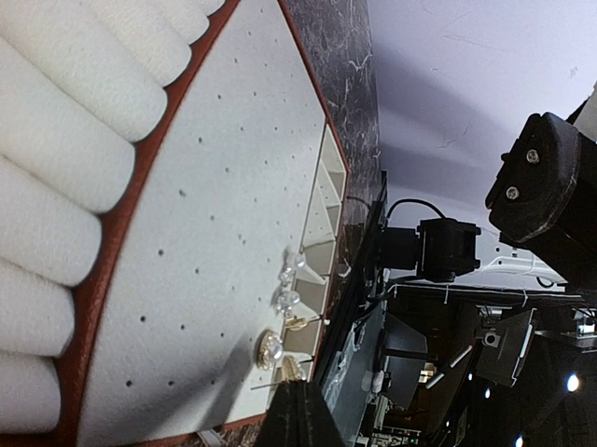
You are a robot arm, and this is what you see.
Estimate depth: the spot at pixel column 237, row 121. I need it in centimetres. Close to 8.9 cm.
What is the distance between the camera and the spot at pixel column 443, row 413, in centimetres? 480.8 cm.
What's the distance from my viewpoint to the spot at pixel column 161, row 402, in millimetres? Its depth is about 63 mm.
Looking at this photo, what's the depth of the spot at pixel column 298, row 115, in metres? It's 0.130 m away.
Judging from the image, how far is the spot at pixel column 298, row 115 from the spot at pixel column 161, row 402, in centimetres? Straight line: 11.5 cm.
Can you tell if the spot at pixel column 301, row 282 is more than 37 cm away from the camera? no
